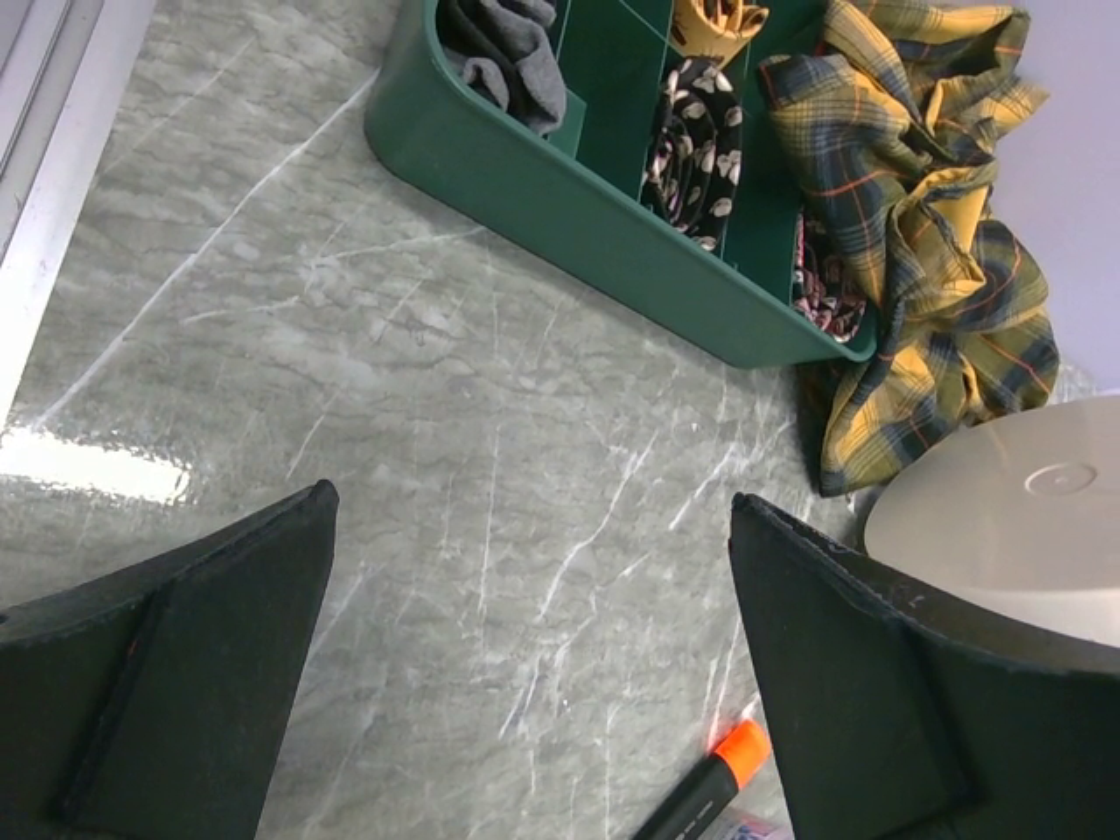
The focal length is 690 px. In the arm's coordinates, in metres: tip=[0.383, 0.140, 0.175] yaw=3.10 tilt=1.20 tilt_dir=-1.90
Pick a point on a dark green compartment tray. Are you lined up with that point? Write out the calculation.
Dark green compartment tray: pixel (557, 193)
Where the gripper would land, going straight down: (309, 537)
Offset right in the picture ≈ 0.072 m
Offset up in the picture ≈ 0.148 m
Picture right, in the arm's axes = (cos(yaw), sin(yaw)) = (cos(3.10), sin(3.10)) = (-0.999, 0.042)
Picture up, in the arm's axes = (-sin(yaw), cos(yaw)) = (-0.042, -0.999)
Move = offset right · picture right + offset up · picture up = 0.072 · (-0.999, 0.042) + 0.148 · (-0.042, -0.999) = (-0.078, -0.145) m
New position = tip + move = (0.383, 0.140) + (-0.078, -0.145) = (0.305, -0.005) m
Length of the move = √((-0.078)² + (-0.145)²) = 0.165 m
Lined up (within 0.02 m)? 0.165 ≥ 0.02, so no
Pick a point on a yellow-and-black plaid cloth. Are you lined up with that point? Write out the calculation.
Yellow-and-black plaid cloth: pixel (893, 121)
Where the gripper would land, going straight down: (309, 537)
Offset right in the picture ≈ 0.254 m
Offset up in the picture ≈ 0.232 m
Picture right, in the arm's axes = (cos(yaw), sin(yaw)) = (cos(3.10), sin(3.10)) = (-0.999, 0.042)
Picture up, in the arm's axes = (-sin(yaw), cos(yaw)) = (-0.042, -0.999)
Move = offset right · picture right + offset up · picture up = 0.254 · (-0.999, 0.042) + 0.232 · (-0.042, -0.999) = (-0.263, -0.221) m
New position = tip + move = (0.383, 0.140) + (-0.263, -0.221) = (0.120, -0.081) m
Length of the move = √((-0.263)² + (-0.221)²) = 0.344 m
Lined up (within 0.02 m)? 0.344 ≥ 0.02, so no
